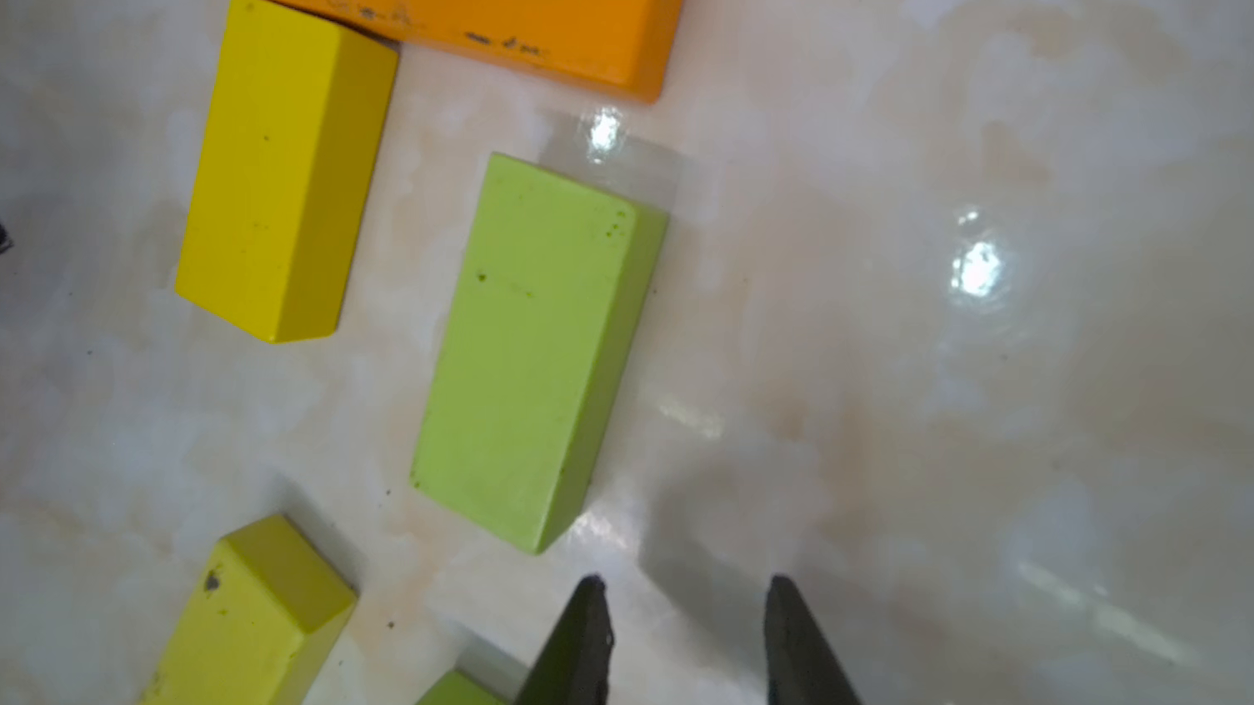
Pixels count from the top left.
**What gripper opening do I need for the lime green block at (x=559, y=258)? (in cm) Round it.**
3 cm

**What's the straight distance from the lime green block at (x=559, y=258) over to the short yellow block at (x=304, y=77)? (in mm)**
63 mm

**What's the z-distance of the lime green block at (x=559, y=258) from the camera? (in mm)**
93 mm

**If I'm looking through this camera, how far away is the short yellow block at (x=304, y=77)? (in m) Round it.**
0.11 m

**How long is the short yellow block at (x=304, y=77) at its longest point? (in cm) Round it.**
6 cm

